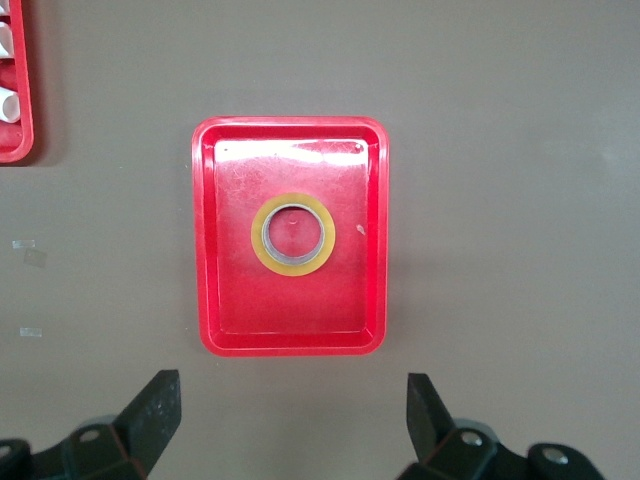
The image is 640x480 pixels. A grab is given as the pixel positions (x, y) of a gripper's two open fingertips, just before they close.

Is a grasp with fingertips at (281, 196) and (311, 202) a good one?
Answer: No

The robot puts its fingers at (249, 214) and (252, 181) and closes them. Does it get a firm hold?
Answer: No

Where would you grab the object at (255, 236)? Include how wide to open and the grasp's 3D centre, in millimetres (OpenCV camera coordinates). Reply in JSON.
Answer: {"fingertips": [[309, 239], [337, 251]], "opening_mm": 41, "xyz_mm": [2, 5, 540]}

